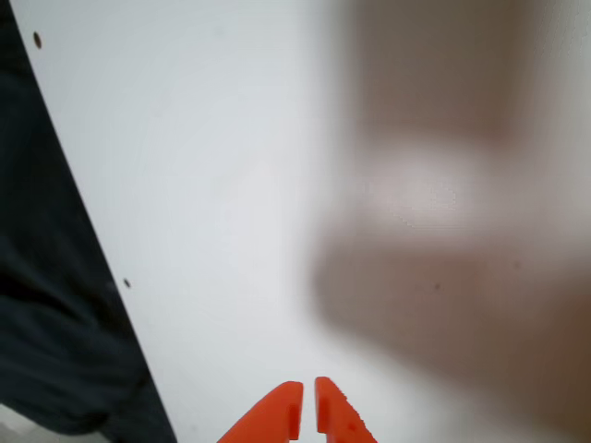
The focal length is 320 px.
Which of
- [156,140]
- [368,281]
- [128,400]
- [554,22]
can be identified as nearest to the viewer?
[554,22]

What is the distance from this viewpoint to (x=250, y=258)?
144 millimetres

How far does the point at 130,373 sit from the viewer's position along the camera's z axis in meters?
0.451

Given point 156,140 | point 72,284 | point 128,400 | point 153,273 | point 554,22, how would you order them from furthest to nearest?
point 128,400 > point 72,284 > point 153,273 > point 156,140 > point 554,22

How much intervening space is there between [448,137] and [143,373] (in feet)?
1.675

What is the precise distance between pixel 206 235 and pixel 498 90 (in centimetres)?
12.5

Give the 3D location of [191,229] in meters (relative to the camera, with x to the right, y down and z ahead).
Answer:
(-0.050, 0.001, 0.159)

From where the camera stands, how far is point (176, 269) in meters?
0.183

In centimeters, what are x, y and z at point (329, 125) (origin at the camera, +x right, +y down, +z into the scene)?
(1.1, -3.1, 9.7)

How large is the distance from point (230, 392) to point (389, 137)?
19.2 cm

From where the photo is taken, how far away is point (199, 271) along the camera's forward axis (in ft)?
0.560

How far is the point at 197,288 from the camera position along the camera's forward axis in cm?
18.0

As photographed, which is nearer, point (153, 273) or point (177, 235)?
point (177, 235)

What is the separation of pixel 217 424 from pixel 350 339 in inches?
6.92

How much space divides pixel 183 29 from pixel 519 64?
0.102 metres

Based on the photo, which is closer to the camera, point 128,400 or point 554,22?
point 554,22

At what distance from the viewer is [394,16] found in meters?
0.077

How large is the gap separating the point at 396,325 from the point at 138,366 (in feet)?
1.445

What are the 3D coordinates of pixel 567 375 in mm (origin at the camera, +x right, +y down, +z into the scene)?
(79, 42, 90)

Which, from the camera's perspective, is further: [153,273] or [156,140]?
[153,273]

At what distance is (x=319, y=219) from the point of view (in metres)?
0.114

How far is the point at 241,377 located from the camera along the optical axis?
0.637 feet

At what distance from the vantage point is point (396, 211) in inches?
3.84
